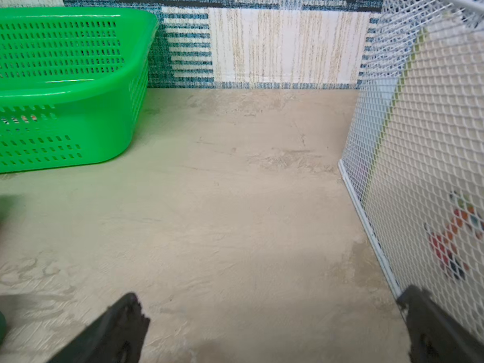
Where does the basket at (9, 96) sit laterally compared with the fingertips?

Left by 21.4 centimeters

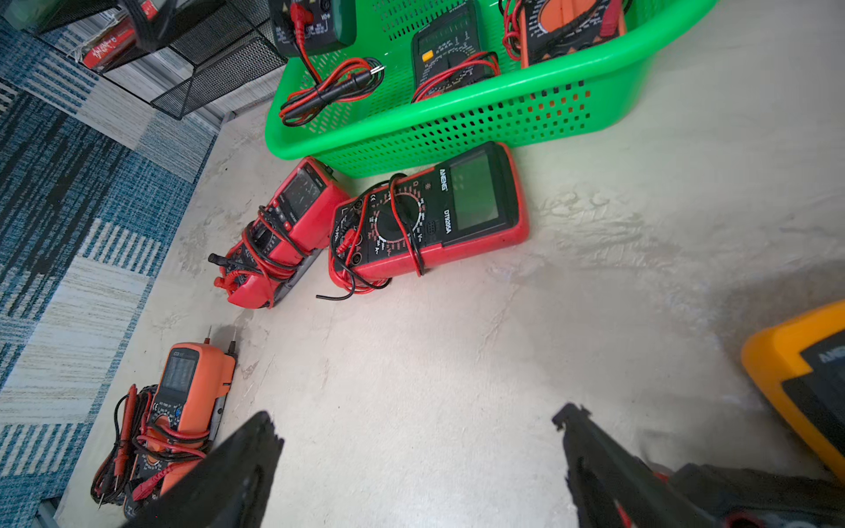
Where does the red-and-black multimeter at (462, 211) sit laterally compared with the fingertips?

Right by 3.5 centimeters

